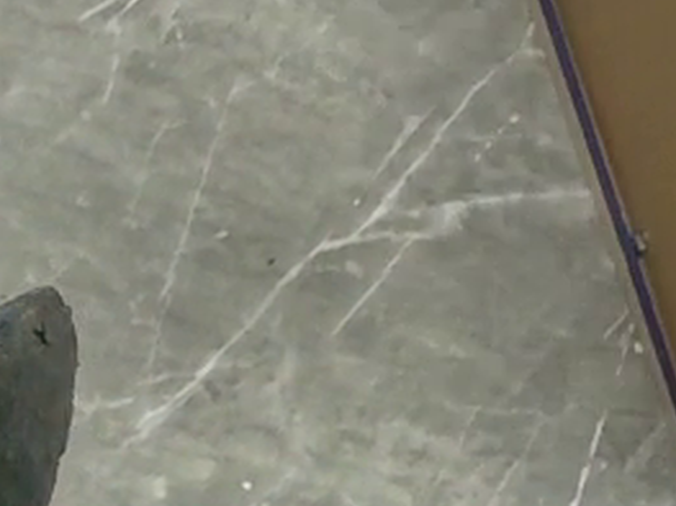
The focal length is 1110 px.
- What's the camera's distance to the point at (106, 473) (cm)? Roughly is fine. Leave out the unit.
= 42
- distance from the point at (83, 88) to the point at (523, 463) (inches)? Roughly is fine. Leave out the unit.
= 10
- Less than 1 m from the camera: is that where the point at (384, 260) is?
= yes
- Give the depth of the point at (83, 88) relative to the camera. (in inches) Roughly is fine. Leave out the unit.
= 17
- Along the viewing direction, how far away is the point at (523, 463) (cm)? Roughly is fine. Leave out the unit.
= 50
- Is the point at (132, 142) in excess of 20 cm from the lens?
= yes
